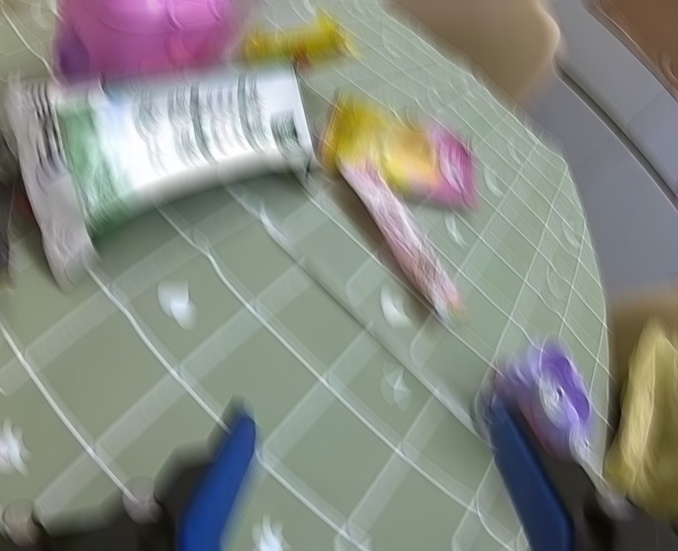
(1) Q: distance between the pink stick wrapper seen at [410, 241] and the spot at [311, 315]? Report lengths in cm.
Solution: 8.0
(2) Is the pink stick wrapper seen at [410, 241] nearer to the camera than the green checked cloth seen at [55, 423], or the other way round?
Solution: green checked cloth
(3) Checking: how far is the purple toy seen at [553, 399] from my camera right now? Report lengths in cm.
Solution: 19.3
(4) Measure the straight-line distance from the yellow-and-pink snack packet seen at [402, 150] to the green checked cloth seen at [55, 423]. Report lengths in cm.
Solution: 27.2
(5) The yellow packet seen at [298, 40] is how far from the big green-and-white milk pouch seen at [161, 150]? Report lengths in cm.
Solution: 10.0
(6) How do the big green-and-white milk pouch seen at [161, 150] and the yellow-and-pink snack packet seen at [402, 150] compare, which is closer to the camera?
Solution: big green-and-white milk pouch
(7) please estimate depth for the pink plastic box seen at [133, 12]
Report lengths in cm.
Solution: 15.3
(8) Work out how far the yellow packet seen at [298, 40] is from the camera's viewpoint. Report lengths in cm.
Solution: 22.2
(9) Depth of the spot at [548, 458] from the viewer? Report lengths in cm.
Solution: 8.1
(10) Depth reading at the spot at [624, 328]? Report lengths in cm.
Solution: 46.7
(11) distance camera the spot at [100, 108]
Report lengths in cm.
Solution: 16.1
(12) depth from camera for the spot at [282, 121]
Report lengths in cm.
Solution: 23.1
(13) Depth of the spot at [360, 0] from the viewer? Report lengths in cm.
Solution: 50.5
